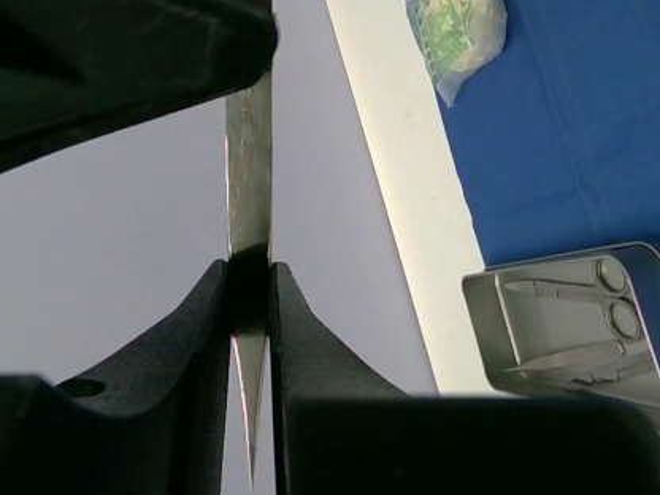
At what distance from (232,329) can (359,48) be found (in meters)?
0.581

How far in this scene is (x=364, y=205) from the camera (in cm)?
72.6

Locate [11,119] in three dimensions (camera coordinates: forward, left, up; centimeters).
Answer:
(10.5, 5.7, 2.3)

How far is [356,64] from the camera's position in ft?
2.271

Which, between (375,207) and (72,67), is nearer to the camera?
(72,67)

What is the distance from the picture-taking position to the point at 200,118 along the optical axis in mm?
697

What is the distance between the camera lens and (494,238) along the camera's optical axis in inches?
18.95

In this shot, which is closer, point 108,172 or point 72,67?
point 72,67

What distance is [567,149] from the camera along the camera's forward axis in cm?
36.6

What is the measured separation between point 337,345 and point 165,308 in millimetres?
597

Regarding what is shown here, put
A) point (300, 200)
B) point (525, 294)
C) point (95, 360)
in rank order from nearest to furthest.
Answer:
point (525, 294), point (95, 360), point (300, 200)

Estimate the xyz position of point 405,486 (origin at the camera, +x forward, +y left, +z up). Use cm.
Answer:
(3.2, -0.4, -1.2)

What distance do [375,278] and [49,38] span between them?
63.3 cm

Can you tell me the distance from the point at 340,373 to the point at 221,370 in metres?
0.041

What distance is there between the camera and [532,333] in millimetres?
466

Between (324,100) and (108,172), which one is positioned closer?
(108,172)

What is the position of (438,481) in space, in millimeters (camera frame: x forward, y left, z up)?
(33, -5, -12)

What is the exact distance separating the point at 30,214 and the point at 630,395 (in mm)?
575

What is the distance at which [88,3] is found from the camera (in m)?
0.092

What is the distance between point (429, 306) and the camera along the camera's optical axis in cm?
66.6

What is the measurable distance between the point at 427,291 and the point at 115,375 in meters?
0.595

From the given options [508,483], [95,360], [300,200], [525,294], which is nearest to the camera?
[508,483]

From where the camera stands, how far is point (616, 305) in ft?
1.198
